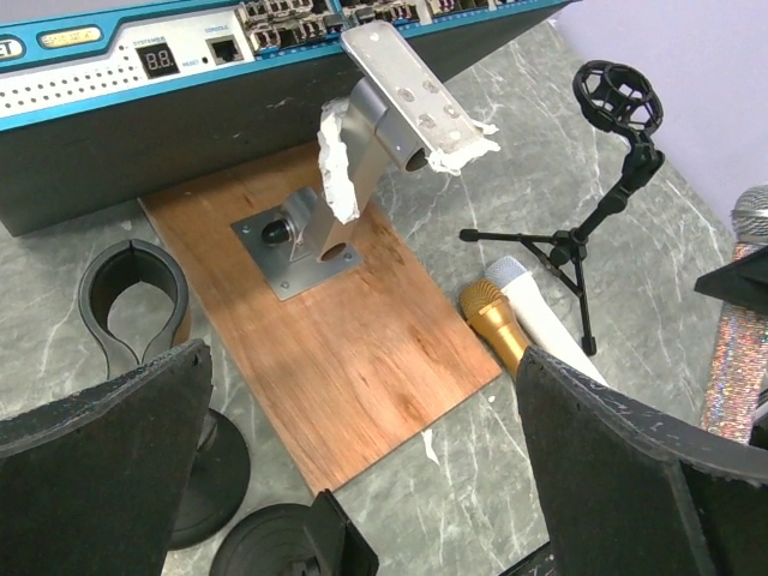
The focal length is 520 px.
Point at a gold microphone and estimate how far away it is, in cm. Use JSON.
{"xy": [486, 309], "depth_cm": 51.8}
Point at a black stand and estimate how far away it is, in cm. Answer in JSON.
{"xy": [621, 107], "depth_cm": 48.9}
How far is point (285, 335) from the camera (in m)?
0.479
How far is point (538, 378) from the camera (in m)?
0.129
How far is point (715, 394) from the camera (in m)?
0.431
